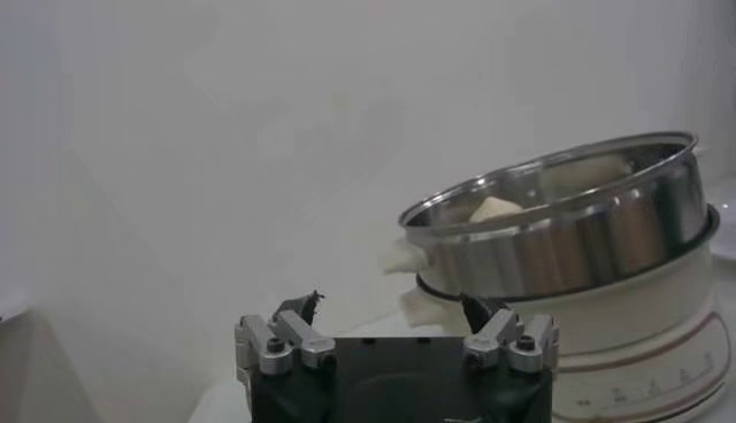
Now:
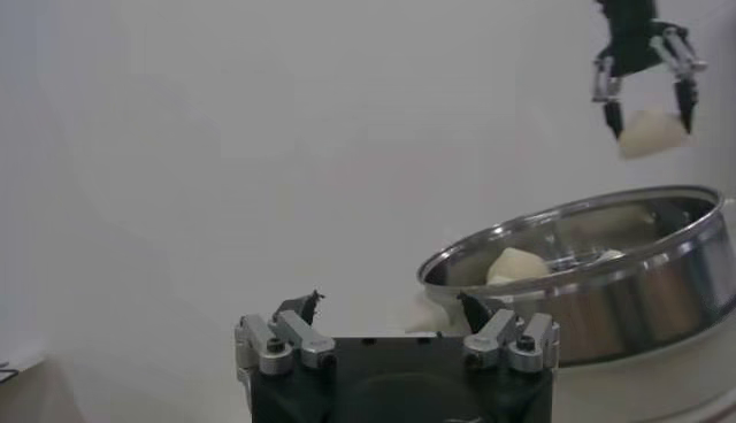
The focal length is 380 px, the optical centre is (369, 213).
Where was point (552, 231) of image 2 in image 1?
[534, 183]
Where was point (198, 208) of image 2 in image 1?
[180, 161]
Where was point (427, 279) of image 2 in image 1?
[408, 224]
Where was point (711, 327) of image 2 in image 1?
[674, 260]
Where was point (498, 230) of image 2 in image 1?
[481, 181]
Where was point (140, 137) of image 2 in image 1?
[117, 86]
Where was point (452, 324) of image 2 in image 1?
[431, 265]
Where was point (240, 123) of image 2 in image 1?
[222, 73]
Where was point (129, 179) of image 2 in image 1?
[107, 130]
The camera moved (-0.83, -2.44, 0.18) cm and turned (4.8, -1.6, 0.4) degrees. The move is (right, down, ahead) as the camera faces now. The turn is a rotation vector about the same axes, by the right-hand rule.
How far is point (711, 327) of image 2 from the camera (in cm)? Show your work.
Match in image 1: (674, 260)
Lens distortion: small
Corrected for the turn = (674, 260) rotated by (-4.8, 1.6, -0.4) degrees = (697, 292)
Parallax in y = 292 - 327 = -35 px
Pixels from centre = 292 - 213 = 79 px
Depth = (focal length · move down - pixels from centre · move ahead) / parallax = (380 · (-2.44) - 79 · 0.18) / (-35) = (-927.2 - 14.22) / (-35) = -941.42 / (-35) = 26.9 cm
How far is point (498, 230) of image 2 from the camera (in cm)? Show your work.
Match in image 1: (481, 181)
Lens distortion: small
Corrected for the turn = (481, 181) rotated by (-4.8, 1.6, -0.4) degrees = (492, 212)
Parallax in y = 212 - 230 = -18 px
Pixels from centre = 212 - 213 = -1 px
Depth = (focal length · move down - pixels from centre · move ahead) / parallax = (380 · (-2.44) - (-1) · 0.18) / (-18) = (-927.2 - (-0.18)) / (-18) = -927.02 / (-18) = 51.5 cm
